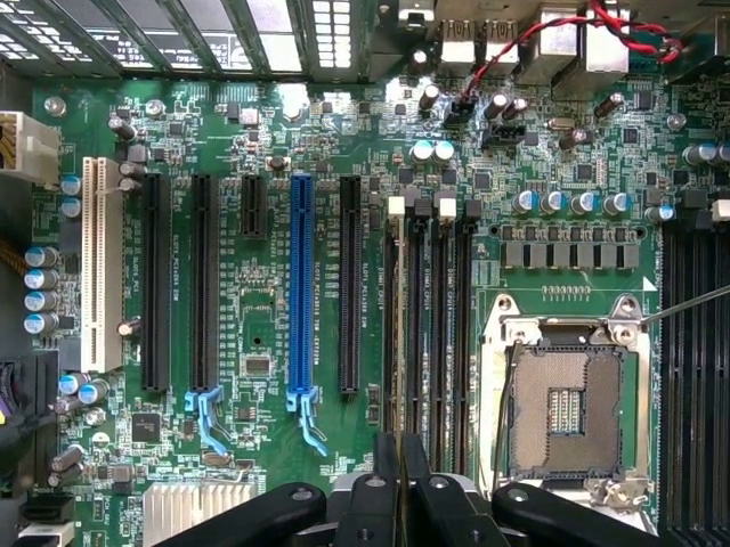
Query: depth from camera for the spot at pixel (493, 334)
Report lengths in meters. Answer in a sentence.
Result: The spot at pixel (493, 334) appears at a camera distance of 0.198 meters.
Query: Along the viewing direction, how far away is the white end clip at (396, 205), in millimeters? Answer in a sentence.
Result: The depth of the white end clip at (396, 205) is 179 millimeters.
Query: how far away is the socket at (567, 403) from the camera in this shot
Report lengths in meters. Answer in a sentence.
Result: In camera coordinates, the socket at (567, 403) has a depth of 0.199 meters.
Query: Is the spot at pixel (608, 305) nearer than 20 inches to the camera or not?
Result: Yes
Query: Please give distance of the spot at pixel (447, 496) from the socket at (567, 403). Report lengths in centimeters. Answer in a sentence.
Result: The actual distance between the spot at pixel (447, 496) and the socket at (567, 403) is close to 12.6 centimeters.
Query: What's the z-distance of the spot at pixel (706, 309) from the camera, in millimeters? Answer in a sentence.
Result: In this image, the depth of the spot at pixel (706, 309) is roughly 200 millimeters.
